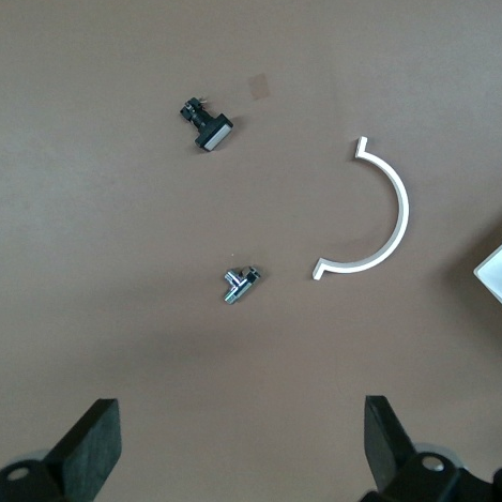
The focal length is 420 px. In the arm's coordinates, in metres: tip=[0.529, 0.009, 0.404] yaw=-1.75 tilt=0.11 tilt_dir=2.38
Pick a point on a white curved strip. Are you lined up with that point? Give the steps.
White curved strip: pixel (325, 265)
Spot straight below the gripper: (281, 240)
Offset right in the image: about 0.058 m
Offset up in the image: about -0.031 m
Image right, in the arm's axes = (cos(yaw), sin(yaw)) = (cos(-1.75), sin(-1.75)) = (-0.178, -0.984)
Image up, in the arm's axes = (-sin(yaw), cos(yaw)) = (0.984, -0.178)
Move = offset right * image right + offset up * image up = 0.058 * (-0.178, -0.984) + (-0.031) * (0.984, -0.178) = (-0.041, -0.052) m
New position = tip + move = (0.529, 0.009) + (-0.041, -0.052) = (0.488, -0.043) m
Length of the move = sqrt((-0.041)^2 + (-0.052)^2) = 0.066 m
Lined up (within 0.02 m)? 0.066 >= 0.02, so no
